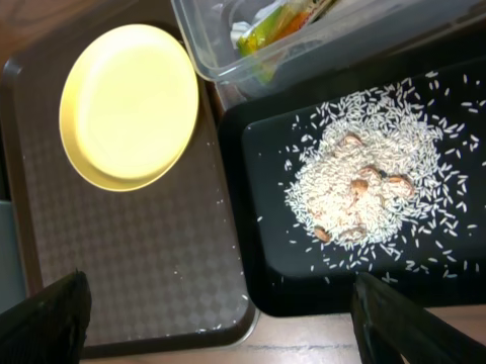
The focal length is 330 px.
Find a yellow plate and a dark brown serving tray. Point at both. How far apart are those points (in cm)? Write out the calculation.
Yellow plate: pixel (131, 97), depth ≈ 37.7 cm
Dark brown serving tray: pixel (149, 239), depth ≈ 36.4 cm
Gap in the image plane ≈ 16.2 cm
Depth gap = 37.7 − 36.4 = 1.3 cm
Distance = √(gap in the image plane² + depth gap²) = √(16.2² + 1.3²) = 16.3 cm
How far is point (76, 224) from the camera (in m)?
0.404
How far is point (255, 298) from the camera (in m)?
0.296
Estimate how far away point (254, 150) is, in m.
0.323
